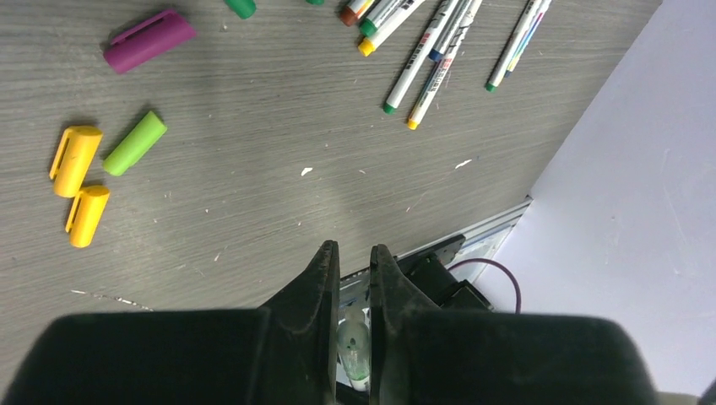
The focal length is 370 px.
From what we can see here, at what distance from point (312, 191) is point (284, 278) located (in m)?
0.12

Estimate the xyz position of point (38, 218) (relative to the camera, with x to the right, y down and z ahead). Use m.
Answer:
(-0.179, 0.007, 0.202)

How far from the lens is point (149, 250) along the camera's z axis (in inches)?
10.32

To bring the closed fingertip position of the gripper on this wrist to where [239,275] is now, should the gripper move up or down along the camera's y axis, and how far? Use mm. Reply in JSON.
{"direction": "down", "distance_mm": 49}

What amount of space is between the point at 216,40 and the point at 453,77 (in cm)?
21.5

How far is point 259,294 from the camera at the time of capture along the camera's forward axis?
0.39 metres

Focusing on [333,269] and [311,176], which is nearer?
[333,269]

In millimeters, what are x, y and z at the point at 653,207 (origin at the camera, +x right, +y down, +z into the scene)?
(459, 5, 560)

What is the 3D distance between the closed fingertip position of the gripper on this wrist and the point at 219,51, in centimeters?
13.5

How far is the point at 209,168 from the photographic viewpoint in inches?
9.66

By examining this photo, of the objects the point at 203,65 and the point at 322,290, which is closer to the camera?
the point at 322,290

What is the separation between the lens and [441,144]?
0.40 meters

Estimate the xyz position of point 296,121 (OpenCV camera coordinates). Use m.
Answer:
(-0.044, -0.060, 0.262)

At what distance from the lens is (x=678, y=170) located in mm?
523

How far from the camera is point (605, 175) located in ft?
1.97

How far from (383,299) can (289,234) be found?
26.9 centimetres

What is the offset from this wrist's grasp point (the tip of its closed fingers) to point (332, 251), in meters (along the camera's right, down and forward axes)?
(-0.007, -0.001, -0.021)

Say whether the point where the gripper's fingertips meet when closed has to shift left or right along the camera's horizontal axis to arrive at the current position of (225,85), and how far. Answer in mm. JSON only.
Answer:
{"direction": "left", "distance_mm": 75}

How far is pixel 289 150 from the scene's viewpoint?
0.907 ft

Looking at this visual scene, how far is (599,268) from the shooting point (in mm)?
648

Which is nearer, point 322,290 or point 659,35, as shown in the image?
point 322,290

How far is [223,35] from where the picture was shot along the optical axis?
19.4 cm

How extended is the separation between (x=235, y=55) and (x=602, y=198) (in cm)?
63.7

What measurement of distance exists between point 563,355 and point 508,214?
0.72 m

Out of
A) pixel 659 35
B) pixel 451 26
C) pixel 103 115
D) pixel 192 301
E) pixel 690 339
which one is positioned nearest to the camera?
pixel 103 115

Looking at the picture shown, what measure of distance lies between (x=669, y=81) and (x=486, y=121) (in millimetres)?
309

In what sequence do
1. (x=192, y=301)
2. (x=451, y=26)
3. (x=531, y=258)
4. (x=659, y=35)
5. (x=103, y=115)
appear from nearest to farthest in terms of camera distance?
(x=103, y=115)
(x=451, y=26)
(x=192, y=301)
(x=659, y=35)
(x=531, y=258)
